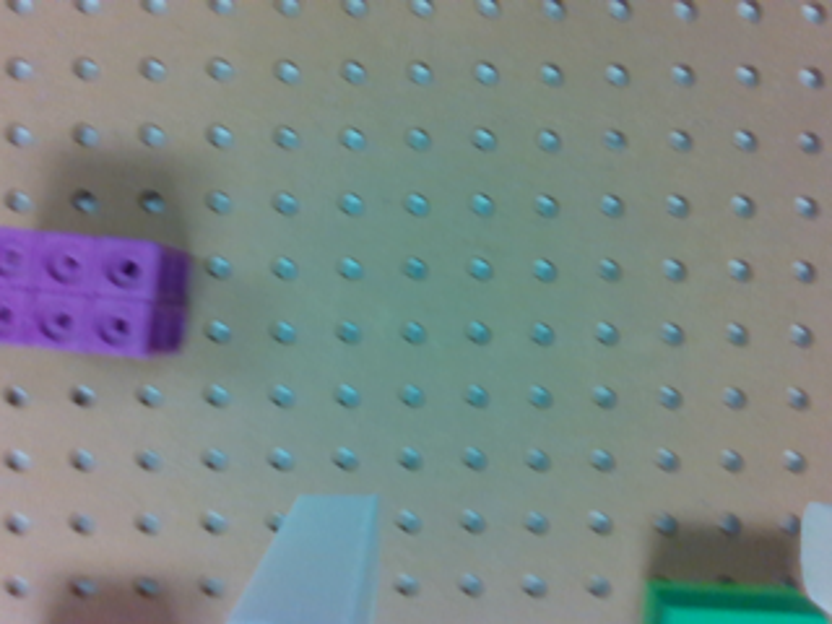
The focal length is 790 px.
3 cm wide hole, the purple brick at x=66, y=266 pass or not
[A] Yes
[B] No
[A] Yes
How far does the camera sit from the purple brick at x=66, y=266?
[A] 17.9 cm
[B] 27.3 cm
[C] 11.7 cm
[B] 27.3 cm
